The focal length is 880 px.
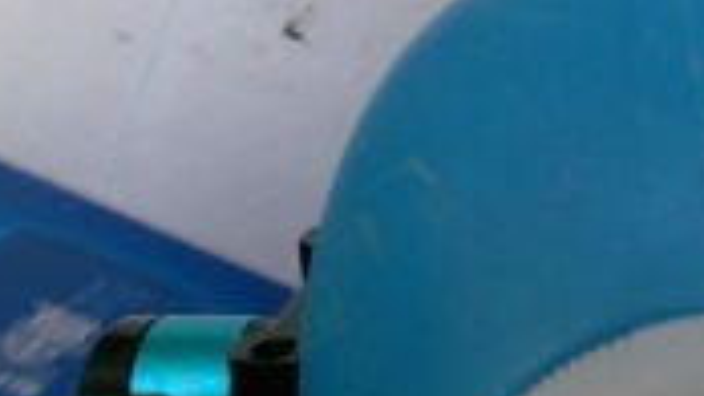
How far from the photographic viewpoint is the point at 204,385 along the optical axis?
0.11m

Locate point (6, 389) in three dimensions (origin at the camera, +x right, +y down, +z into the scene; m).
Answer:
(-0.074, 0.043, 0.212)

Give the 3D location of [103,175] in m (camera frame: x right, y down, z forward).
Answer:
(-0.085, -0.007, 0.343)

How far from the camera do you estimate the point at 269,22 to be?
0.32 meters

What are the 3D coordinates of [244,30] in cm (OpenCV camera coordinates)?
(-3.5, -5.8, 32.6)

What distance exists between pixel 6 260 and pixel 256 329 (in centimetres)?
18.2

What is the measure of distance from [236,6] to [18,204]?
96 millimetres

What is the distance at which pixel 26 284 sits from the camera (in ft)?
0.87

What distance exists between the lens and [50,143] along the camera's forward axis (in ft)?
1.13

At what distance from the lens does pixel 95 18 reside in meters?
0.33

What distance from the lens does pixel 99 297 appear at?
0.27m

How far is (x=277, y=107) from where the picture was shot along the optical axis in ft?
1.08

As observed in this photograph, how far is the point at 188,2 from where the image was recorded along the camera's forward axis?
327 millimetres

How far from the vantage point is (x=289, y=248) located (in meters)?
0.34
